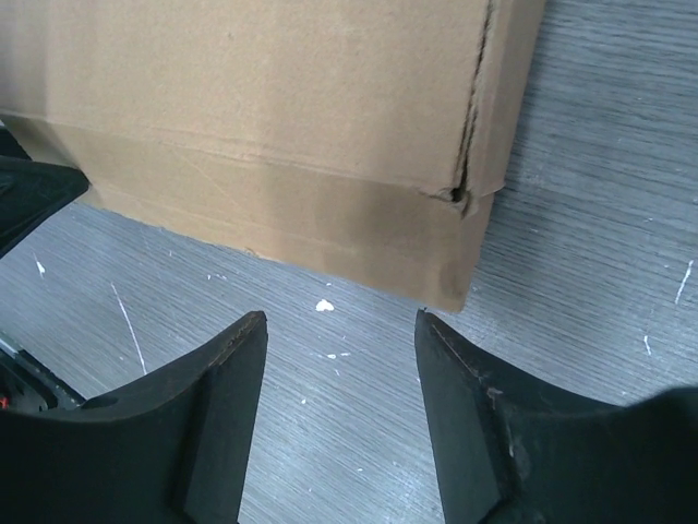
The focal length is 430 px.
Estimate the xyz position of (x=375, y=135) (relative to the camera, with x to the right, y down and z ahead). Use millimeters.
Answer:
(10, -40, 129)

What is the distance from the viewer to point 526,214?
172 millimetres

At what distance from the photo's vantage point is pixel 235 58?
148mm

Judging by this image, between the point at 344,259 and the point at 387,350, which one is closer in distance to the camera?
the point at 344,259

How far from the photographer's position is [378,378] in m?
0.221

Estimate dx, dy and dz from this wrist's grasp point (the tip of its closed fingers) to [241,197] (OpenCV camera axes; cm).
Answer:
(-3.8, -4.6, 2.1)

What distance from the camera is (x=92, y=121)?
190 mm

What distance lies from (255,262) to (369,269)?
0.337 ft

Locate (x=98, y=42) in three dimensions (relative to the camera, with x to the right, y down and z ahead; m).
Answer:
(-0.103, -0.095, 0.179)

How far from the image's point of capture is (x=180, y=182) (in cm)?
18.6

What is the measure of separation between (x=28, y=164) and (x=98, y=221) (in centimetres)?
10.2

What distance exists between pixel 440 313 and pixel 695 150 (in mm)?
111

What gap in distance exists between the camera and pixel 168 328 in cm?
29.3

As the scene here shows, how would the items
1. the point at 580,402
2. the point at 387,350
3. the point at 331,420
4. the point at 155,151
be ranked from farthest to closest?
the point at 331,420 > the point at 387,350 > the point at 155,151 > the point at 580,402

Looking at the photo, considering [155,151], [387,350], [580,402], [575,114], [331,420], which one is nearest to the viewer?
[580,402]

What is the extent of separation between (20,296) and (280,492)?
0.300 meters

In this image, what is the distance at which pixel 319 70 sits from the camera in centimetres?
13.4

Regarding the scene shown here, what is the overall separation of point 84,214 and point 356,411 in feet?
0.796

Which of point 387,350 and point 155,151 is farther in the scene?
point 387,350

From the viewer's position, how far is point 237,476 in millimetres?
110

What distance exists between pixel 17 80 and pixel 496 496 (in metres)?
0.266

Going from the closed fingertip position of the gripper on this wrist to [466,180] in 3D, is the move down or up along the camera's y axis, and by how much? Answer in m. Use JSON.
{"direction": "up", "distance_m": 0.042}

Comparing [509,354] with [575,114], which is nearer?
[575,114]

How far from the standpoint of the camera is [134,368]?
323 millimetres

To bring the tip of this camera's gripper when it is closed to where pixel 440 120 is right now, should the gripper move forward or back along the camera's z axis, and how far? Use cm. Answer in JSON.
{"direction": "back", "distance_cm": 3.0}

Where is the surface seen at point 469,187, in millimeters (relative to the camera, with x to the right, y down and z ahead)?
(36, -23, 123)

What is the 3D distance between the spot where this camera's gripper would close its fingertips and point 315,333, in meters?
0.088
